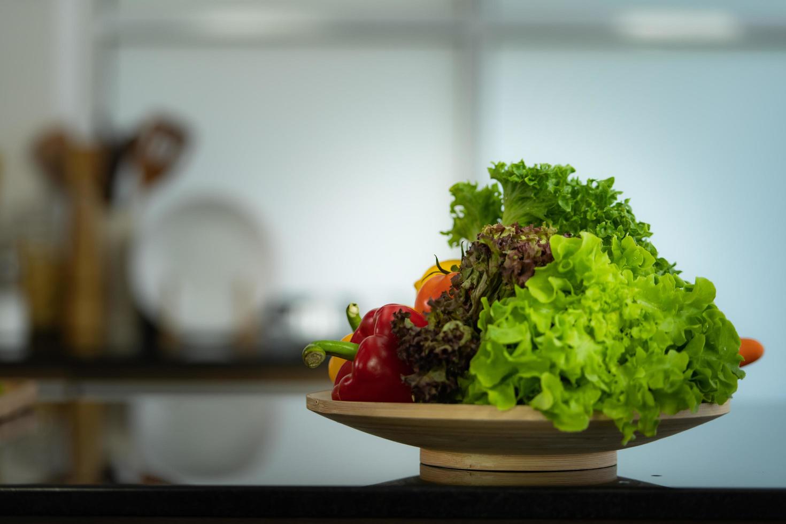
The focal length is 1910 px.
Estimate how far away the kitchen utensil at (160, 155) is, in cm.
445.1
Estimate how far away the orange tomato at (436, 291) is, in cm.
161.0
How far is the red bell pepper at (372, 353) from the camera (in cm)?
147.4
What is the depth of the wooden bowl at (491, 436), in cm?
138.5
